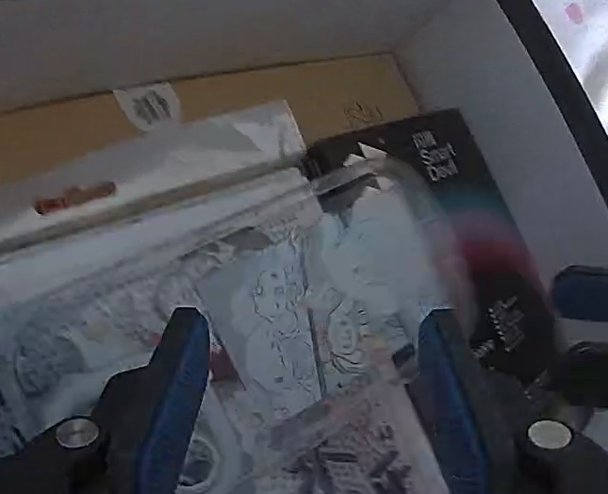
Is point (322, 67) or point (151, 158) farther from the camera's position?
point (322, 67)

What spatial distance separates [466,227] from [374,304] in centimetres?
6.8

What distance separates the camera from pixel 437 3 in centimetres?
25.3

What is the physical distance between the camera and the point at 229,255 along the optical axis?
189mm

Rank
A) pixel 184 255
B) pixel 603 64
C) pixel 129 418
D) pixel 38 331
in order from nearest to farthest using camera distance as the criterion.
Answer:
pixel 129 418 → pixel 38 331 → pixel 184 255 → pixel 603 64

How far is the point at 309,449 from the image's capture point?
186 millimetres

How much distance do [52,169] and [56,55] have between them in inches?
1.52

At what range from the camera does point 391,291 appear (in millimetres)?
222

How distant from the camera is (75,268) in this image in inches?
6.42

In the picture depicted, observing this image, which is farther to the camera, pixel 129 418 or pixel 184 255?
pixel 184 255

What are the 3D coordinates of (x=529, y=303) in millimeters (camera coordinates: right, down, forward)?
(109, 29, 267)

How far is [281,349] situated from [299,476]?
0.04 meters

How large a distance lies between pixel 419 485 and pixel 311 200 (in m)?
0.12

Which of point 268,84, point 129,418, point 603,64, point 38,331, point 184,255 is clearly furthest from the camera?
point 603,64

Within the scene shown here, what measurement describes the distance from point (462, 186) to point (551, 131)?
0.05 m

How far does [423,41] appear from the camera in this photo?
0.927 ft

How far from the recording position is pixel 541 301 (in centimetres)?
27.3

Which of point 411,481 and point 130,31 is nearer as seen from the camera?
point 130,31

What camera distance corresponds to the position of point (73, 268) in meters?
0.16

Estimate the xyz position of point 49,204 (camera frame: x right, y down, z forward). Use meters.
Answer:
(-0.079, -0.012, 0.168)

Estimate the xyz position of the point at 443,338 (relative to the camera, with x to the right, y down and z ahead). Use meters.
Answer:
(0.026, 0.018, 0.108)

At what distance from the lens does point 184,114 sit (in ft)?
0.69

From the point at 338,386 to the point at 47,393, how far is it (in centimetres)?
9.7
